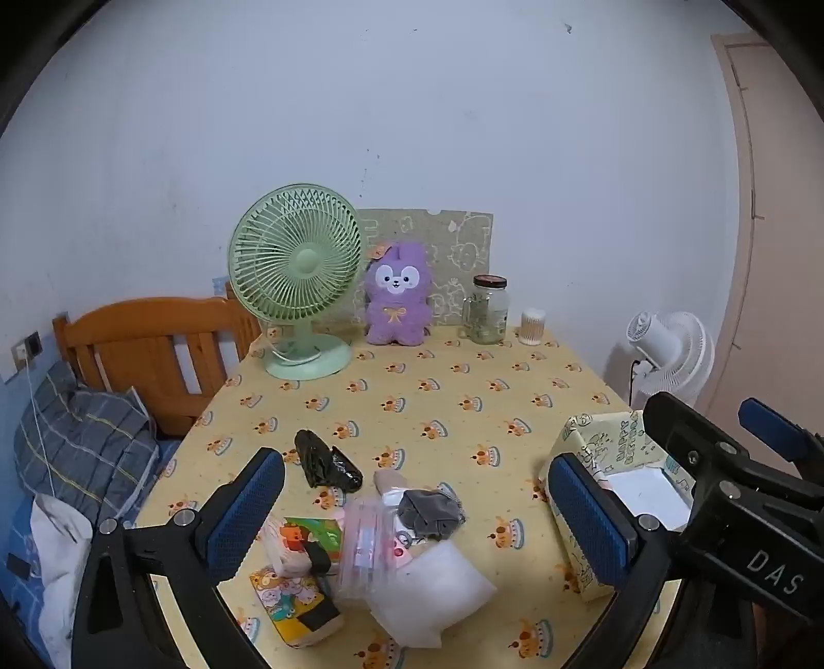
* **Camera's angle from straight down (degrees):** 70
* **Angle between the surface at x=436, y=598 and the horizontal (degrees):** 1
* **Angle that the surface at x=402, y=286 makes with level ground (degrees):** 53
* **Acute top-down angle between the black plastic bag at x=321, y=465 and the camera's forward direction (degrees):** 50
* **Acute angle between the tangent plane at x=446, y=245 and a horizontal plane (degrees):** 89
